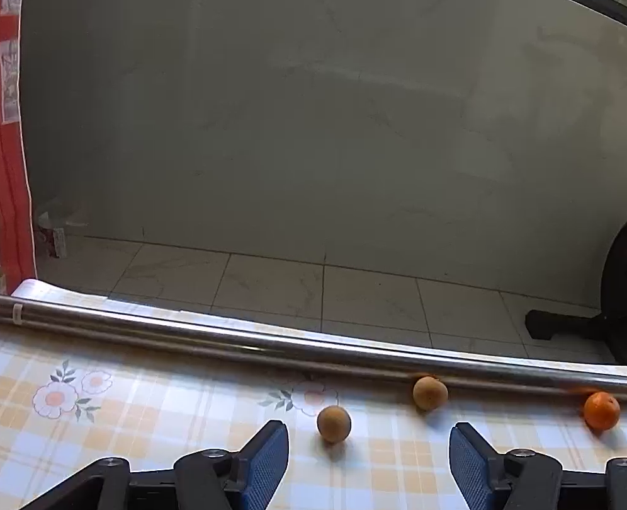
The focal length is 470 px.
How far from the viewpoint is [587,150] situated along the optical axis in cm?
122.9

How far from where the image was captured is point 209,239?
1445mm

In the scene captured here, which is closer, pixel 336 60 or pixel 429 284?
pixel 336 60

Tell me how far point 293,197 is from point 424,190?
1.243 ft

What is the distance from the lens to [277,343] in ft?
1.246

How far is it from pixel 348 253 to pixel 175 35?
0.830 m

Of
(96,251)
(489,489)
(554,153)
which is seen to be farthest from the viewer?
(96,251)

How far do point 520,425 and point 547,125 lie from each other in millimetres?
1116

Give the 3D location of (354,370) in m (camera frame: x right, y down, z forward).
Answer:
(0.033, 0.095, 0.380)

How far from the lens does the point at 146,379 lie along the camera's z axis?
354 millimetres

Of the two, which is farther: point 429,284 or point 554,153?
point 429,284

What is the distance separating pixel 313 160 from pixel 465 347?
670 mm

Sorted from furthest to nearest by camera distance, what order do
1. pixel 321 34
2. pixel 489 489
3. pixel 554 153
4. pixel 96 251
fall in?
1. pixel 96 251
2. pixel 554 153
3. pixel 321 34
4. pixel 489 489

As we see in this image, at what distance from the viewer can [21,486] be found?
0.809 feet

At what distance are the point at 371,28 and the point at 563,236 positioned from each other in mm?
875

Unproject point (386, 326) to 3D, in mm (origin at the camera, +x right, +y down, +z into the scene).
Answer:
(198, 192, 1260)

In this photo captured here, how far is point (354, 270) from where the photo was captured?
58.20 inches

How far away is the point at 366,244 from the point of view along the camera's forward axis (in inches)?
56.60

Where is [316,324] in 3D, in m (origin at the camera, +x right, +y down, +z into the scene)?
(0.007, 0.182, 1.227)

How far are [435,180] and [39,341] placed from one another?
116.1 cm

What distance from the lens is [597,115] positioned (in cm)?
117.1

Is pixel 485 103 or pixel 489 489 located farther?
pixel 485 103

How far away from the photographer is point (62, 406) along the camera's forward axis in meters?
0.314
